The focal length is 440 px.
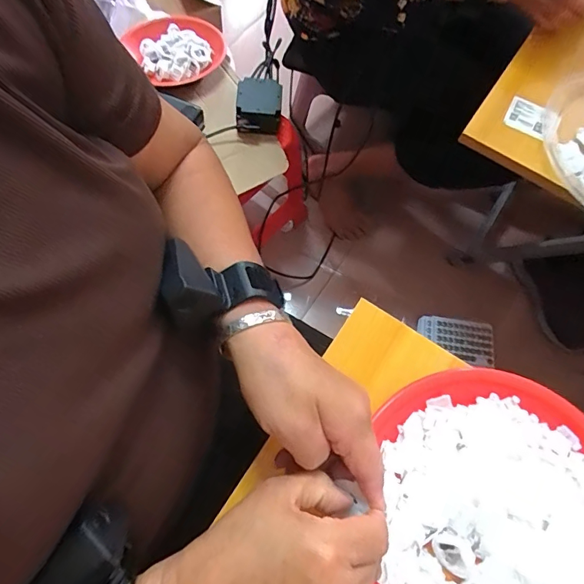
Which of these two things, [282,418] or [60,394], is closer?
[60,394]

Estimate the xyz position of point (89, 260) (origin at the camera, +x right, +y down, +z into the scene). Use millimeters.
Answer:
(-102, -16, 222)

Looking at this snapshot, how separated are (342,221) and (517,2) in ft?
1.684

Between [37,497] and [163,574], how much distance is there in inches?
3.50

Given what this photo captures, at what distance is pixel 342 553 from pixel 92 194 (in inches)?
8.94

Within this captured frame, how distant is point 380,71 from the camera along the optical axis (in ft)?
2.185

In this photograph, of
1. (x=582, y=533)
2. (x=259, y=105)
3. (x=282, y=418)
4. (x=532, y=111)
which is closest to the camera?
(x=282, y=418)

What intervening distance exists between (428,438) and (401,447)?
2.4 cm

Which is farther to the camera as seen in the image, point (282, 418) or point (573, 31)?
point (573, 31)

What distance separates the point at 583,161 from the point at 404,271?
0.698m

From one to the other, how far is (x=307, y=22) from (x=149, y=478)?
2.230 ft

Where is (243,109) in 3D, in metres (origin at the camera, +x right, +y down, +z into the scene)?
(-0.078, -0.293, 0.711)

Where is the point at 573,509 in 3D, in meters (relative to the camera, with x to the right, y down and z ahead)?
(0.213, 0.165, 0.336)

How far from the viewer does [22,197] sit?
8.06 inches

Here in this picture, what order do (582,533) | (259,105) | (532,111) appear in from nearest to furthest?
(582,533), (532,111), (259,105)

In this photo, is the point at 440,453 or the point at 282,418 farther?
the point at 440,453

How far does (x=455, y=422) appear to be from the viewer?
364 mm

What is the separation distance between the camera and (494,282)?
100.7 cm

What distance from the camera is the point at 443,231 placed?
1.040 m

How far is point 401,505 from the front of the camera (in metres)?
0.339

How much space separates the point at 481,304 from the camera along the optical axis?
41.86 inches

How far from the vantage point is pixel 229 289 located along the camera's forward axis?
305 mm

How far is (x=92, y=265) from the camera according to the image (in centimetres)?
22.3
